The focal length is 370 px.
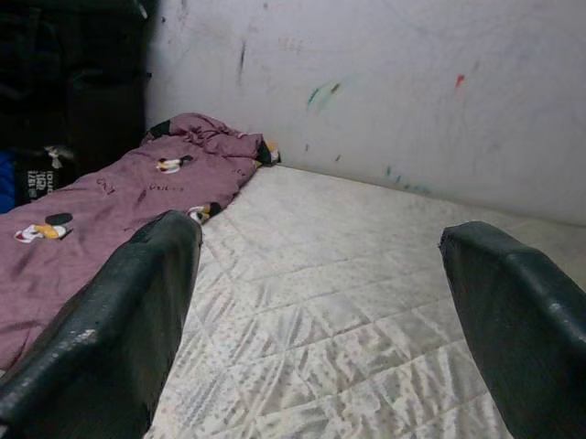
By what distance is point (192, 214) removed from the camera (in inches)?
36.69

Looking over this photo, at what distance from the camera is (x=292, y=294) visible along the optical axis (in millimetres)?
742

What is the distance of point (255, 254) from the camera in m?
0.851

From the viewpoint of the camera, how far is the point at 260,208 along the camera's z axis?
1067 mm

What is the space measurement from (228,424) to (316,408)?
0.123 metres

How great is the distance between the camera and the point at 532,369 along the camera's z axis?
67mm

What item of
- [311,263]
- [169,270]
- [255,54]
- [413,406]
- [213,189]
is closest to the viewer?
[169,270]

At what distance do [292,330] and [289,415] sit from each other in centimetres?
16.1

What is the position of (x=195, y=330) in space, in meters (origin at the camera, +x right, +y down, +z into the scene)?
(-0.163, 0.195, 0.624)

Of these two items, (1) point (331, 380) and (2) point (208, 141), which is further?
(2) point (208, 141)

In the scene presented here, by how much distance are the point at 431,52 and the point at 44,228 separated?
3.818ft

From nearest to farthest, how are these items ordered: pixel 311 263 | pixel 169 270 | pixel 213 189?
pixel 169 270 → pixel 311 263 → pixel 213 189

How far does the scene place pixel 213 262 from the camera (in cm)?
80.2

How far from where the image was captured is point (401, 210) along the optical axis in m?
1.173

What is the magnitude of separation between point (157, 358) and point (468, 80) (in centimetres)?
130.3

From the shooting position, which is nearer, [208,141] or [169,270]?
[169,270]

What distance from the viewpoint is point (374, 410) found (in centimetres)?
53.1

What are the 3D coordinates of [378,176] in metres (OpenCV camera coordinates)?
(0.307, -0.134, 1.348)

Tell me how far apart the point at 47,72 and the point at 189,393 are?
3.342 feet

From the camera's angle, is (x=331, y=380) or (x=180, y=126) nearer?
(x=331, y=380)

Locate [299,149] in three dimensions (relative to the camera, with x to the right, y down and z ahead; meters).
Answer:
(0.024, -0.239, 1.389)

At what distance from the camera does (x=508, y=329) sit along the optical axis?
7.4cm

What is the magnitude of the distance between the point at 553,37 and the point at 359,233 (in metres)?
0.784
